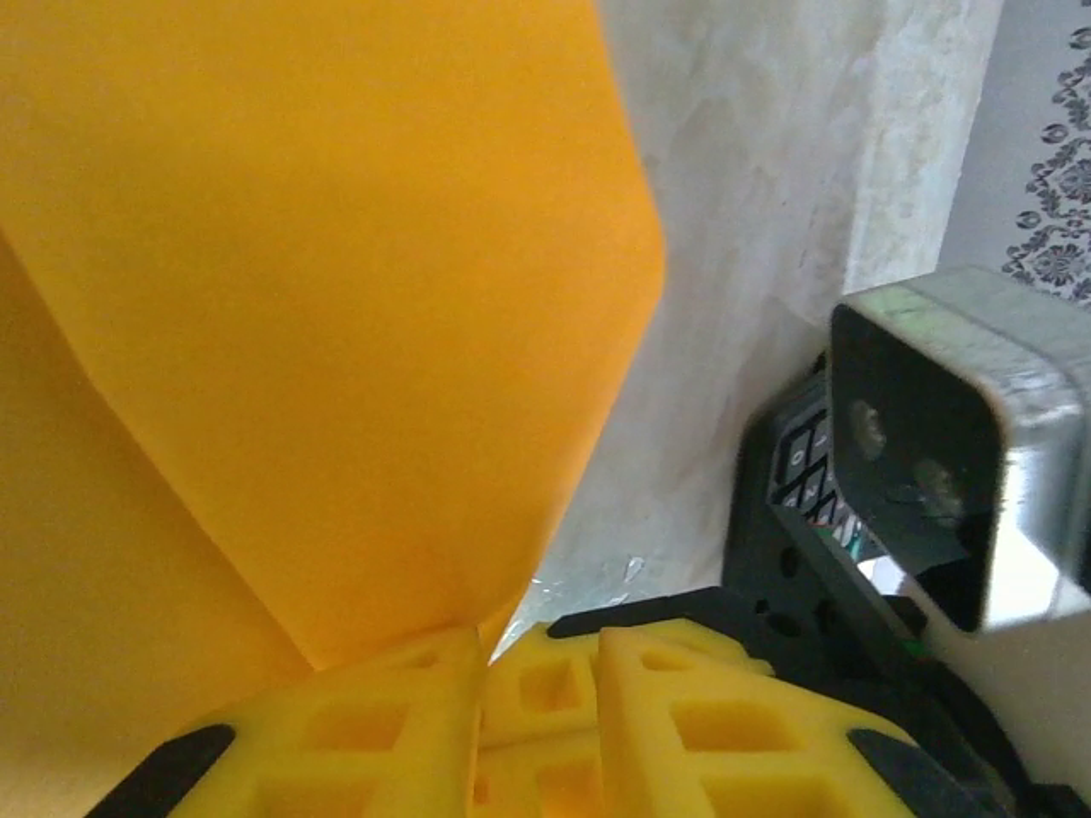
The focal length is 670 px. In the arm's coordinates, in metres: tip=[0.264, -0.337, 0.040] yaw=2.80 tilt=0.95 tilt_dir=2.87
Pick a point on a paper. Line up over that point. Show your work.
Paper: at (341, 307)
Where the gripper would land: (461, 618)
Gap right in the picture ≈ -0.012 m
Gap up in the picture ≈ 0.049 m
Picture right, in the arm's axes = (cos(yaw), sin(yaw)) = (cos(2.80), sin(2.80)) = (-0.942, 0.335)
Picture up, in the arm's axes = (-sin(yaw), cos(yaw)) = (-0.335, -0.942)
Move = gap right · picture right + gap up · picture up = -0.012 · (-0.942, 0.335) + 0.049 · (-0.335, -0.942) = (-0.005, -0.050) m
New position = tip + move = (0.264, -0.337) + (-0.005, -0.050) = (0.259, -0.387) m
Distance to move = √((-0.005)² + (-0.050)²) = 0.050 m
Lined up before the move (within 0.02 m)? 0.050 ≥ 0.02, so no
